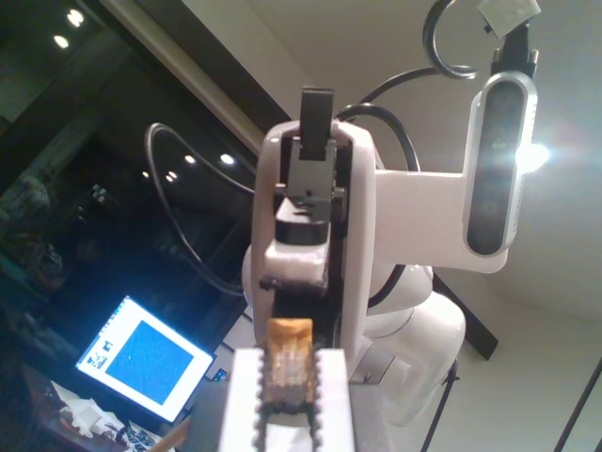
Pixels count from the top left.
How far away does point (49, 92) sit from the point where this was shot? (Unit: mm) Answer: 2676 mm
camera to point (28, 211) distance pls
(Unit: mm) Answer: 2684 mm
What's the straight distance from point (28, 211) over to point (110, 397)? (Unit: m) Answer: 1.069 m
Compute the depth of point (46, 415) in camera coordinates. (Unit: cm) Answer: 157.5 cm
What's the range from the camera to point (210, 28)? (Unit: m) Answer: 2.532 m
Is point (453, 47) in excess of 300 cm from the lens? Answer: no
